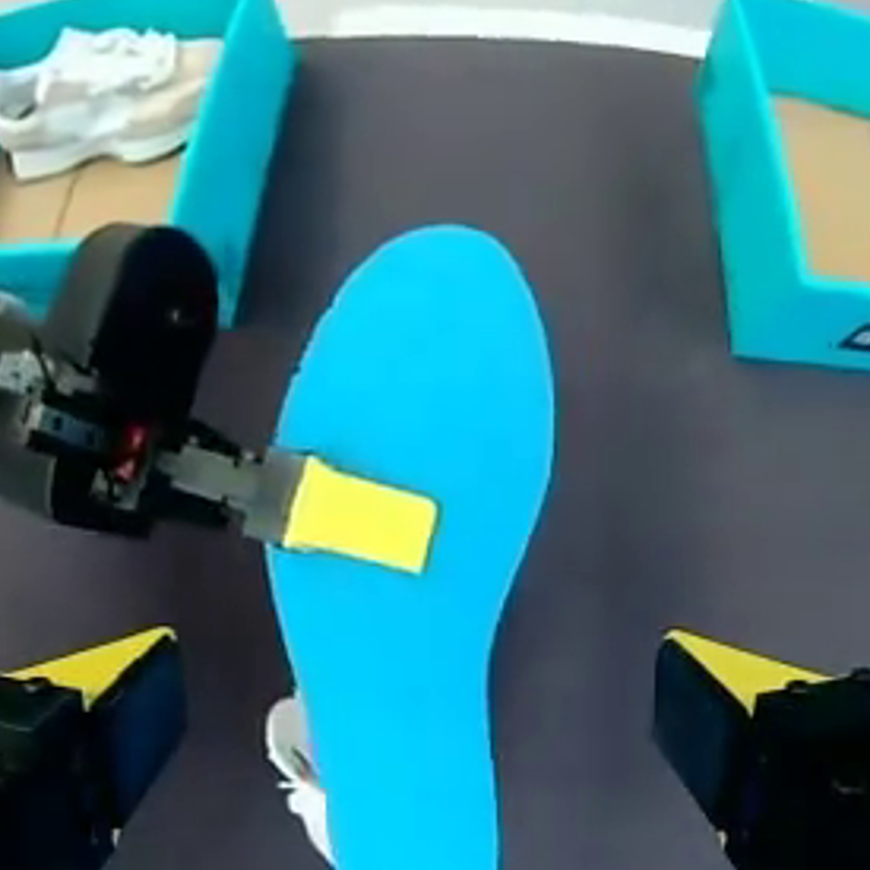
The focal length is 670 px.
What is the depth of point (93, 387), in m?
0.179
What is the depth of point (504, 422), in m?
0.201
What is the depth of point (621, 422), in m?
0.492
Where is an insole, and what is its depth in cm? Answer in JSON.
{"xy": [422, 384], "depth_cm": 20.9}
